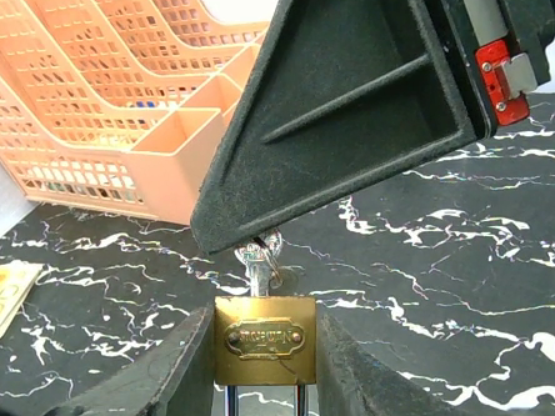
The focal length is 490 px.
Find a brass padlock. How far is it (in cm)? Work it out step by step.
Position in the image: (264, 345)
Opposite edges: (265, 297), (265, 385)
Size in the image = 385 − 297 = 88 px
Real size ≈ 2.5 cm
Distance = focal length × real size / size in the image = 490 × 2.5 / 88 = 13.9 cm
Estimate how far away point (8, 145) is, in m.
0.590
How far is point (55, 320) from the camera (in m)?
0.459
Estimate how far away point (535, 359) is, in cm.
30.6
